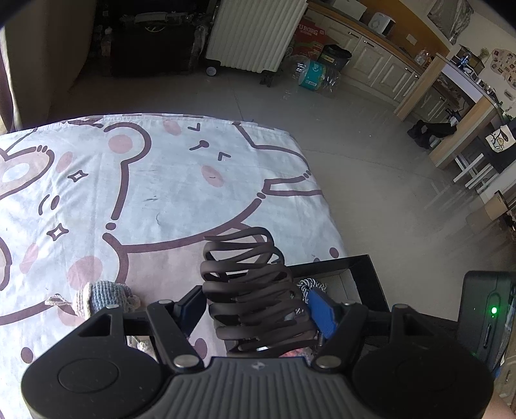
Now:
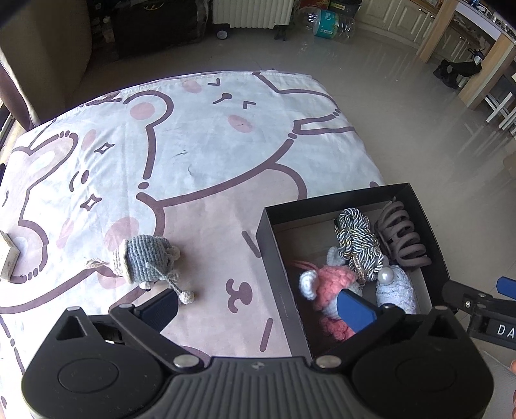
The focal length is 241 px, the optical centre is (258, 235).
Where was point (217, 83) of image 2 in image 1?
[197, 128]
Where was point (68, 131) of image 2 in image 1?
[46, 147]
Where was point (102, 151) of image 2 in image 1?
[75, 179]
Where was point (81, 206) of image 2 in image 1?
[48, 234]
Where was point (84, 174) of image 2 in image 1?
[54, 200]
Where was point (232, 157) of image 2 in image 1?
[200, 211]
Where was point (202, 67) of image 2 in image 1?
[187, 101]
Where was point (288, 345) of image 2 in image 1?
hidden
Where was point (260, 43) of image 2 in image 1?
[245, 85]
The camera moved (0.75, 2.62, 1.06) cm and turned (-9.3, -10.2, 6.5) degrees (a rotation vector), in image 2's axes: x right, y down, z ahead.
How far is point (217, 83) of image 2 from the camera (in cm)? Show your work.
In image 1: (197, 128)
Lens distortion: too large to triangulate
Depth ~ 37.7 cm
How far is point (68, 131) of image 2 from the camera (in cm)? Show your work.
In image 1: (46, 147)
Lens distortion: too large to triangulate
Depth ~ 31.2 cm
